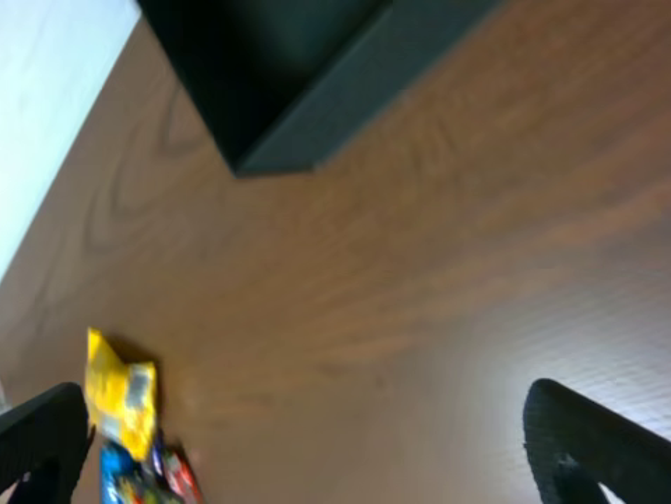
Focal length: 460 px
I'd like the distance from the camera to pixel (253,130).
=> 0.275 m or so.
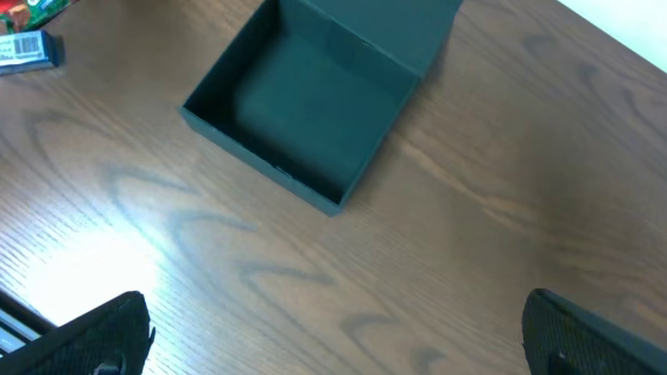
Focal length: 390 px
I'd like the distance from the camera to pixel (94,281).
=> 0.423 m or so.
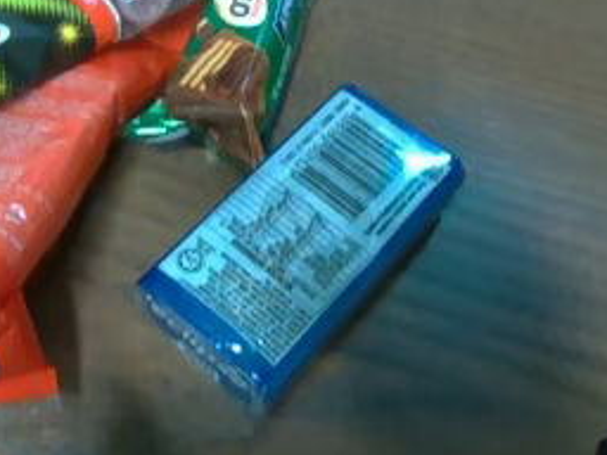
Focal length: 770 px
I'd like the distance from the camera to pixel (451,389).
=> 0.189 m or so.
